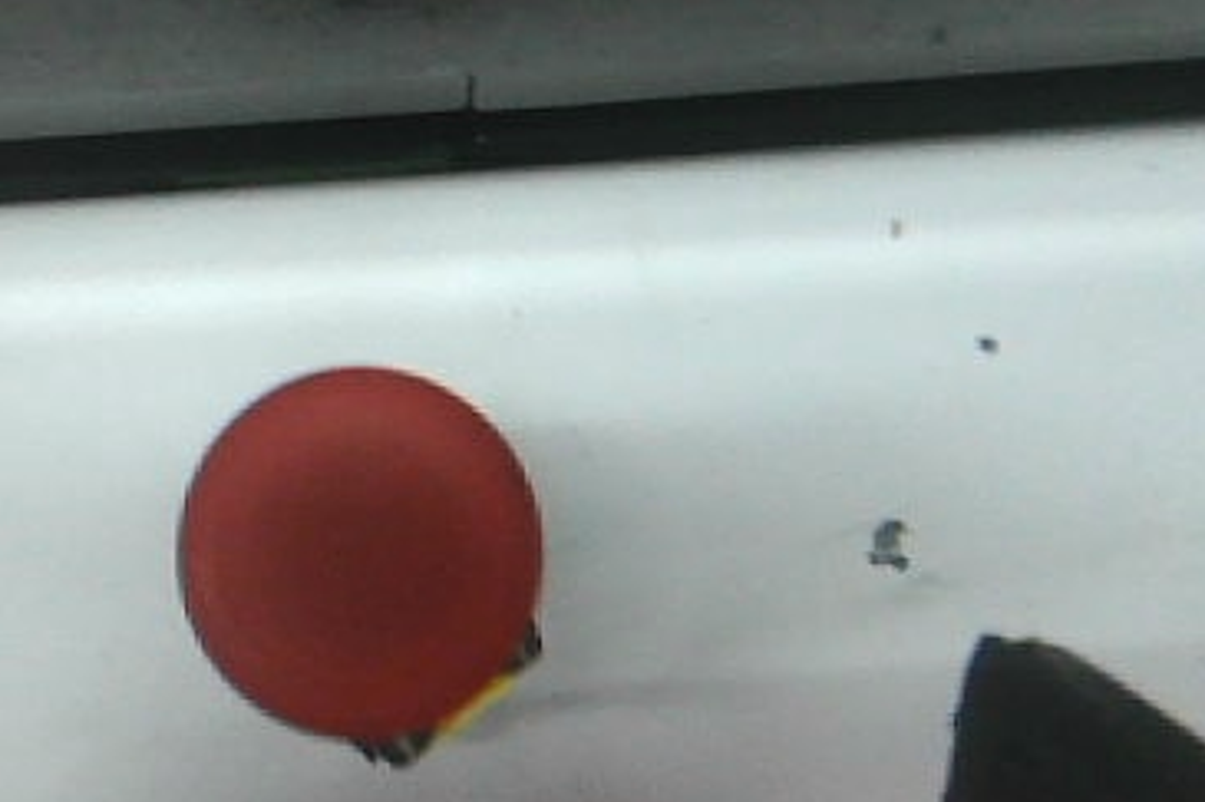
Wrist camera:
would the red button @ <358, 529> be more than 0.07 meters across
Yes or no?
no
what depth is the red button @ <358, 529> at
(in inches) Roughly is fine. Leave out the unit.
7
